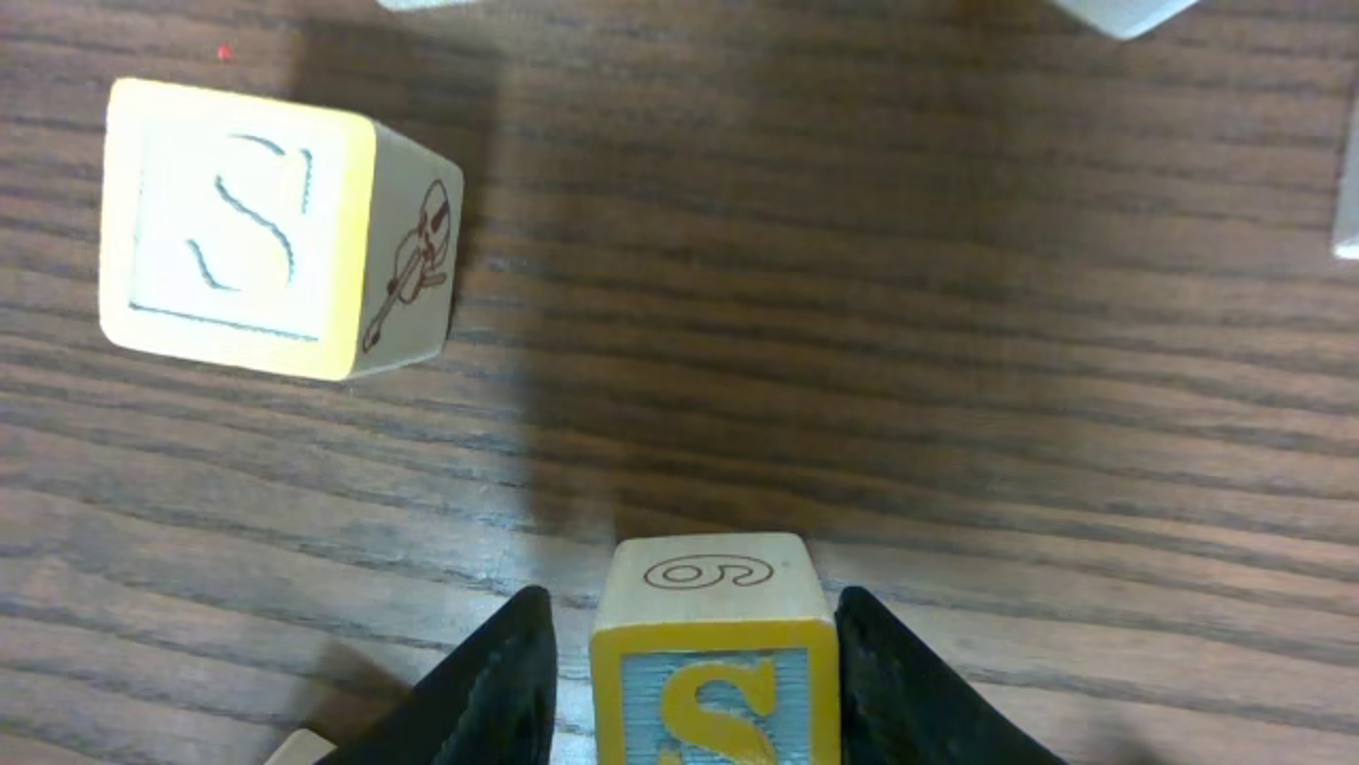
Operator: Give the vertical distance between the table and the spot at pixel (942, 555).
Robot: 0.0 cm
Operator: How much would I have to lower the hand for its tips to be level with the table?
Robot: 1.7 cm
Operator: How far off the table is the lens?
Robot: 10.7 cm
